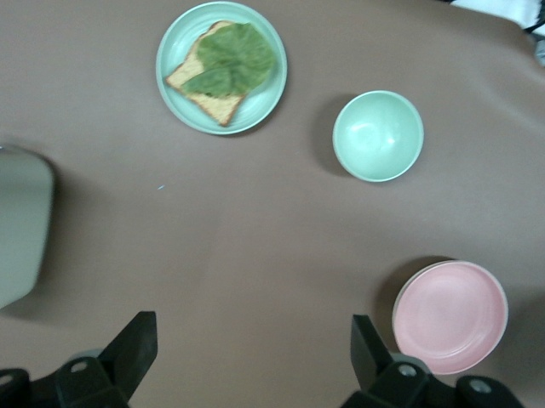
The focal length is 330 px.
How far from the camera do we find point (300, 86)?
1.760 feet

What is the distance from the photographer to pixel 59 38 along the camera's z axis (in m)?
0.522

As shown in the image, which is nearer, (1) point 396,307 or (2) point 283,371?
(1) point 396,307

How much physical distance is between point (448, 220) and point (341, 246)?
0.623 ft

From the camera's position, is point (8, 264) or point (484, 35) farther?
point (484, 35)

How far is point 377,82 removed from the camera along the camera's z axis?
1.766 ft

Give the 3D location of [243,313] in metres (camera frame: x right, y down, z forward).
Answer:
(-0.054, 0.184, 0.575)

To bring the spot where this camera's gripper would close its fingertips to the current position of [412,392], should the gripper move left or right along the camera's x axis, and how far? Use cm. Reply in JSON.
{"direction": "right", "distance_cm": 5.0}

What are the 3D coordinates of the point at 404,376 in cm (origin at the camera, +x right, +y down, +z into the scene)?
(4.0, 5.3, 10.2)

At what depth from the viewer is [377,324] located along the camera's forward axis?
580mm

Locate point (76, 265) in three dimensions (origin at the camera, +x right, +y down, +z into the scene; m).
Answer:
(-0.341, 0.100, 0.561)

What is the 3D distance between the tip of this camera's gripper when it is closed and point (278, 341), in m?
0.452

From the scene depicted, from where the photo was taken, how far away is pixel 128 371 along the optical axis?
4.80 inches

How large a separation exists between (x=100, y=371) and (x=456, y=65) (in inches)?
24.71

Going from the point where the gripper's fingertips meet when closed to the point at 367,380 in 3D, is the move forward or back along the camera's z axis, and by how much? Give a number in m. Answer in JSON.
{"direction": "back", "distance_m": 0.042}

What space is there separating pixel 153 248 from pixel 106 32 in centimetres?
35.8

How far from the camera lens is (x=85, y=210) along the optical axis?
0.552 m

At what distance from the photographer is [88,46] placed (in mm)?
524

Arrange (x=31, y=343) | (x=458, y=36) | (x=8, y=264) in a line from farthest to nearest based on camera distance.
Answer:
(x=31, y=343), (x=458, y=36), (x=8, y=264)

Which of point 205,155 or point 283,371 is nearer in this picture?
point 205,155

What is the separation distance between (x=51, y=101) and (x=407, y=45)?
1.923ft

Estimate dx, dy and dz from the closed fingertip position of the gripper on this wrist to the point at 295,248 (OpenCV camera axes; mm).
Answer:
(44, 8, 400)

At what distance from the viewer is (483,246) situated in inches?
22.40

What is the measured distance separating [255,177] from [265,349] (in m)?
0.305

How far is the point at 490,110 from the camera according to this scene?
1.791 ft

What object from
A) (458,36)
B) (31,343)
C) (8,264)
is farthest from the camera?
(31,343)

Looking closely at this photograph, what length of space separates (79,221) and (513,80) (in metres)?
0.762
